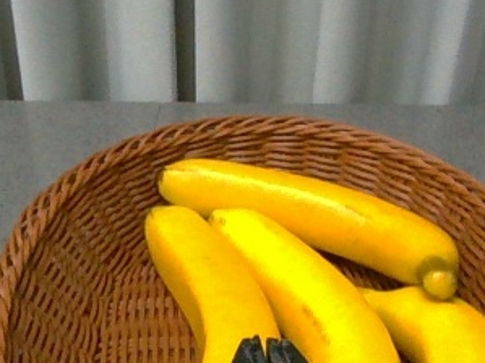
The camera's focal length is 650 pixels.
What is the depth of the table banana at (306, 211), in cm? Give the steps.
Actual size ≈ 17.7 cm
Edge pixels: (173, 164), (458, 265)
Size in the image = sqrt((458 - 173)^2 + (265 - 164)^2) = 302 px
Depth = focal length * actual size / size in the image = 650 * 17.7 / 302 = 38.1 cm
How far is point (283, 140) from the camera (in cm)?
42.7
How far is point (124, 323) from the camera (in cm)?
34.6
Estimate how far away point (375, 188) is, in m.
0.408
